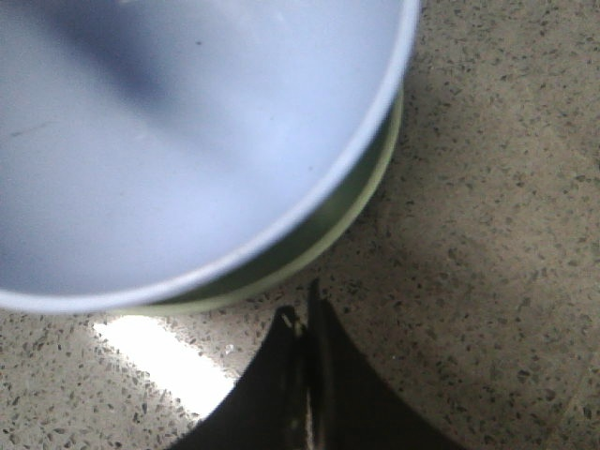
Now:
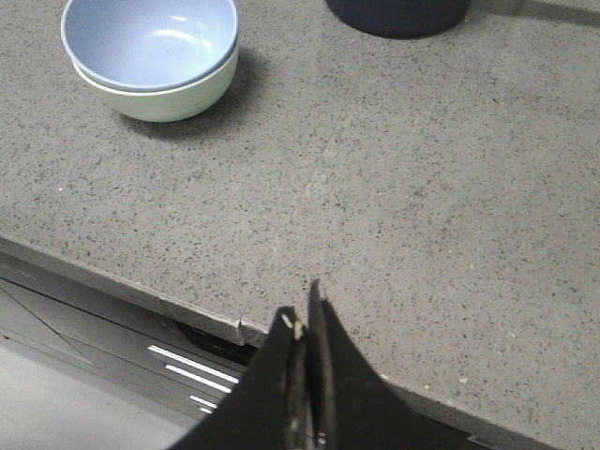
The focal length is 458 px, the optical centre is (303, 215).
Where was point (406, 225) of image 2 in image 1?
out of view
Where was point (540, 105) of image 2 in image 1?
out of view
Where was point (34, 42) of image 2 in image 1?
out of view
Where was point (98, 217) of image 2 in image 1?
out of view
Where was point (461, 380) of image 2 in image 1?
out of view
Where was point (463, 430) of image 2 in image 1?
out of view
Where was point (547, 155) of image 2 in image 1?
out of view
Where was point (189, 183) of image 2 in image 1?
out of view
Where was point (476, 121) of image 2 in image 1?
out of view
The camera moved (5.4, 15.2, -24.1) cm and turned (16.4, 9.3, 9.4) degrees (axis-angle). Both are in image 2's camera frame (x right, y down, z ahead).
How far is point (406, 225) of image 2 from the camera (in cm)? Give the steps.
Same point in image 1: out of view, so can't triangulate
Depth ≈ 33.0 cm
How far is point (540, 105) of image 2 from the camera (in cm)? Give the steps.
Same point in image 1: out of view, so can't triangulate
Depth ≈ 39.8 cm
